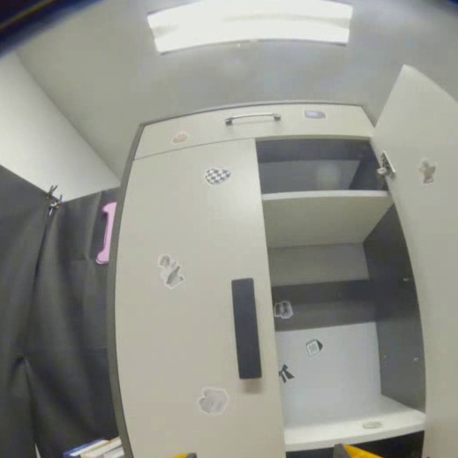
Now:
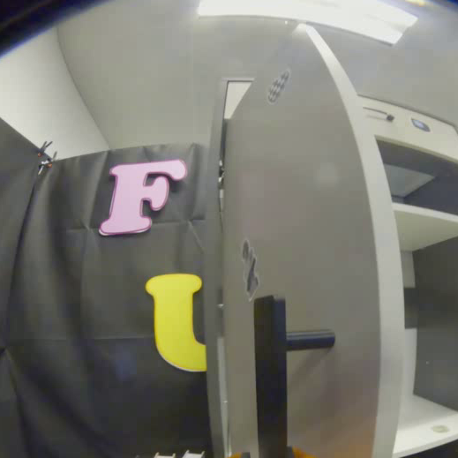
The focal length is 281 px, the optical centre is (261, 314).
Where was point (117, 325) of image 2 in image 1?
hidden
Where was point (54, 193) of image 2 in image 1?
[61, 231]
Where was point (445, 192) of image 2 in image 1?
[366, 174]
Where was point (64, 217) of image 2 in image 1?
[69, 250]
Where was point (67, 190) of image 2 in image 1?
[71, 227]
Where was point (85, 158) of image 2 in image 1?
[84, 199]
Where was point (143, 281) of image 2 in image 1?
hidden
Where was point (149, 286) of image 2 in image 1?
hidden
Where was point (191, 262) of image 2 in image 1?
hidden
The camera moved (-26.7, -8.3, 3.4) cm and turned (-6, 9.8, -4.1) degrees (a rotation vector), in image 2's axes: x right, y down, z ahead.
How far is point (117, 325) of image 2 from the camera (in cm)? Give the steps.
Match in image 1: hidden, so can't triangulate
Estimated depth ≈ 79.2 cm
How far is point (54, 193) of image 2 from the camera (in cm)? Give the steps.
Match in image 1: (61, 231)
Lens distortion: too large to triangulate
Estimated depth ≈ 76.7 cm
